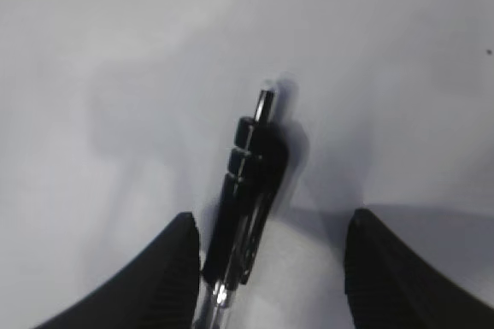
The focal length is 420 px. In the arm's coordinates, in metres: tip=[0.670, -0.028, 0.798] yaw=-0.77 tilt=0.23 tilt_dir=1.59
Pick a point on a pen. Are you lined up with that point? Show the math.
Pen: at (259, 156)
Where the gripper would land: (271, 223)
Error right in the picture: about -0.003 m
Error up in the picture: about 0.021 m
Picture right, in the arm's axes = (cos(yaw), sin(yaw)) = (cos(-0.77), sin(-0.77)) = (0.718, -0.696)
Picture up, in the arm's axes = (-sin(yaw), cos(yaw)) = (0.696, 0.718)
Move = error right * picture right + error up * picture up = -0.003 * (0.718, -0.696) + 0.021 * (0.696, 0.718) = (0.012, 0.017) m
Goal = tip + move = (0.670, -0.028) + (0.012, 0.017) = (0.682, -0.011) m
Length of the move = sqrt(0.012^2 + 0.017^2) = 0.021 m
Lined up (within 0.02 m)? 0.021 >= 0.02, so no
